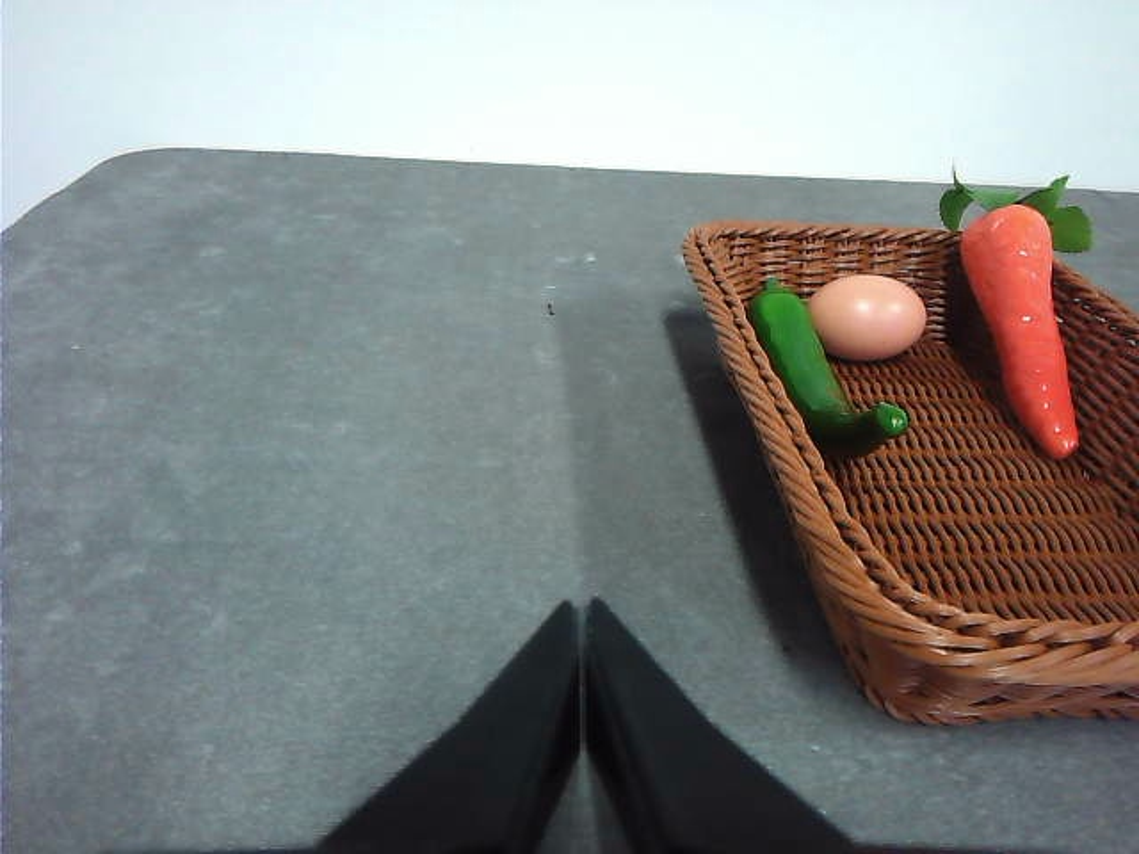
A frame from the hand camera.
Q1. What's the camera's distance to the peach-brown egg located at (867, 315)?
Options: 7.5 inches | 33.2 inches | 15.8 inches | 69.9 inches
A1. 15.8 inches

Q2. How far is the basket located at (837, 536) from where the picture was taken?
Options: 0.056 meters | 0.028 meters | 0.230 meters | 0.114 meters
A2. 0.230 meters

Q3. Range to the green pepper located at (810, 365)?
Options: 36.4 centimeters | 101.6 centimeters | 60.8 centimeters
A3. 36.4 centimeters

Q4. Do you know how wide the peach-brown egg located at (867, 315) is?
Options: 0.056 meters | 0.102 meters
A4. 0.056 meters

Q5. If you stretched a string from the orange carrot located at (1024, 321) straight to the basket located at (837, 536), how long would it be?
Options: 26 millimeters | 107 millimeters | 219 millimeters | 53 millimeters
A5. 219 millimeters

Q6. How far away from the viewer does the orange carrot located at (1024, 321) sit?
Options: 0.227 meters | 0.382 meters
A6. 0.382 meters

